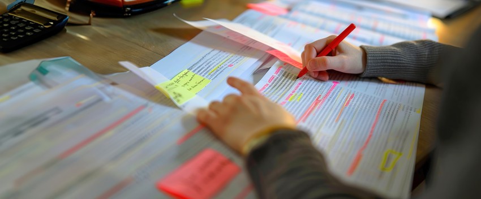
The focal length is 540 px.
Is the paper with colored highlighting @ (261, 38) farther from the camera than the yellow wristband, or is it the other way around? paper with colored highlighting
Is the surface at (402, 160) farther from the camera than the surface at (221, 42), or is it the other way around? surface at (221, 42)
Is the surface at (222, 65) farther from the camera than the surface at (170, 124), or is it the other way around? surface at (222, 65)
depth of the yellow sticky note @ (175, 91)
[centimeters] 81.3
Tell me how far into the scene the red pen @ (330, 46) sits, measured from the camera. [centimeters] 92.6
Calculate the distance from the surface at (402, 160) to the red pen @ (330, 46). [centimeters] 25.8
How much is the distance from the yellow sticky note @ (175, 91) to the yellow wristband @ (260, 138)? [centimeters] 18.1
